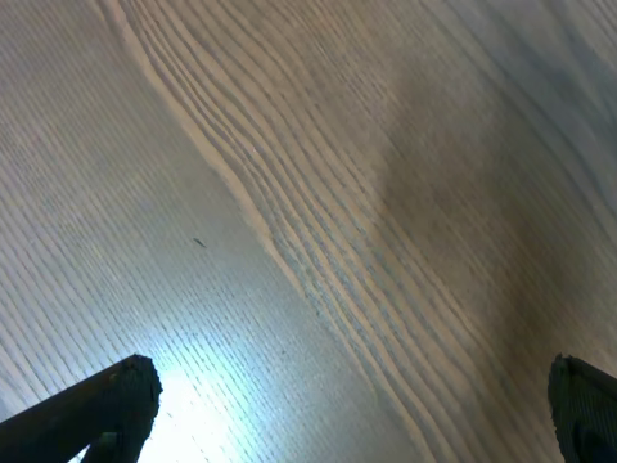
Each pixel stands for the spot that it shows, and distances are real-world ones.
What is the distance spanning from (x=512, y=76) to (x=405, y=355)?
0.210 metres

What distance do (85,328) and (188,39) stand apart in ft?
0.672

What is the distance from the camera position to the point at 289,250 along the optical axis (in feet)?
0.916

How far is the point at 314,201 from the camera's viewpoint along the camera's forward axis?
0.282 m

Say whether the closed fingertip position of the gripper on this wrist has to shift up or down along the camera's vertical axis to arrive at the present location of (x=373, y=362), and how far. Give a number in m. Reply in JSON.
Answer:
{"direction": "down", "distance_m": 0.051}

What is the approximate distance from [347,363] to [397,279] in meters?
0.064

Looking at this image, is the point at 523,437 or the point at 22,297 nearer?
the point at 523,437

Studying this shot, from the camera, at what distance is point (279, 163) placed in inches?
11.24

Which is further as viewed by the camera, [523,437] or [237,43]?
[237,43]

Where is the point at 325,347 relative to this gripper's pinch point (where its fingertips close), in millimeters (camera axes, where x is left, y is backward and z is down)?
(-3, -177, 42)

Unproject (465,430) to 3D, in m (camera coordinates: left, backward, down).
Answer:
(-0.103, -0.262, 0.130)

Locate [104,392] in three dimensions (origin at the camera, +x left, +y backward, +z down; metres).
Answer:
(0.037, -0.080, 0.030)

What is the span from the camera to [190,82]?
294 mm

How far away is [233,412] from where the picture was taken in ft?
0.886

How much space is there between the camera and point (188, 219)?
0.284 metres

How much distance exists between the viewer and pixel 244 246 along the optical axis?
0.921 feet

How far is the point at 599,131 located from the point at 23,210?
397mm

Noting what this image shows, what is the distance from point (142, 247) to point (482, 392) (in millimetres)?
243

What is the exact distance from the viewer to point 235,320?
10.86 inches

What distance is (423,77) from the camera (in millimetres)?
288

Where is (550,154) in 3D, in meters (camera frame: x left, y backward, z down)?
(-0.171, -0.278, -0.054)

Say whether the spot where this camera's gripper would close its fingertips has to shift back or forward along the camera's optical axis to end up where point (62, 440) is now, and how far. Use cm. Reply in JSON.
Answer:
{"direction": "back", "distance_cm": 2.5}

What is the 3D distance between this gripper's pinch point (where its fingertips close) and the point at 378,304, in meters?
0.183

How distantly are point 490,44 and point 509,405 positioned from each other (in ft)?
0.825
